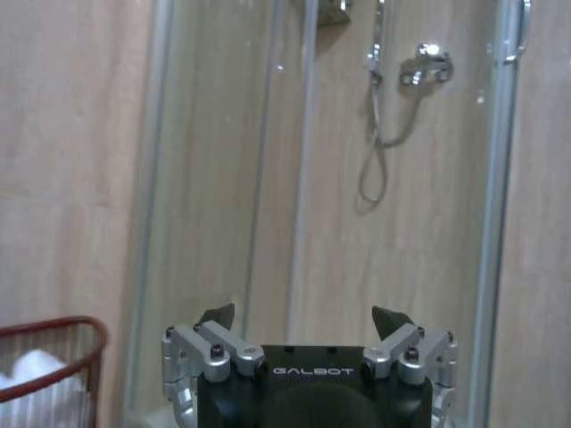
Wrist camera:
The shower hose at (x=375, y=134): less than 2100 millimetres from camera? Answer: yep
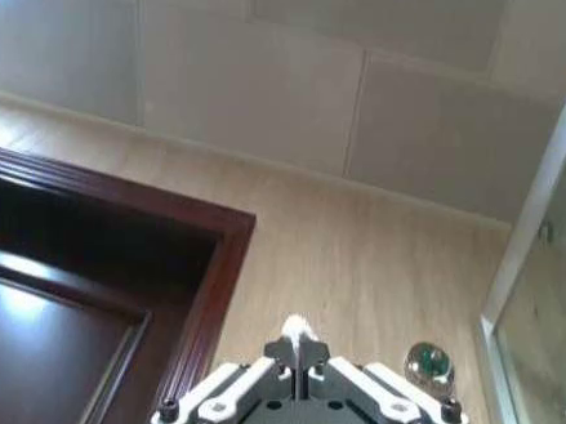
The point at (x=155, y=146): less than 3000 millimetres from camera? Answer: yep
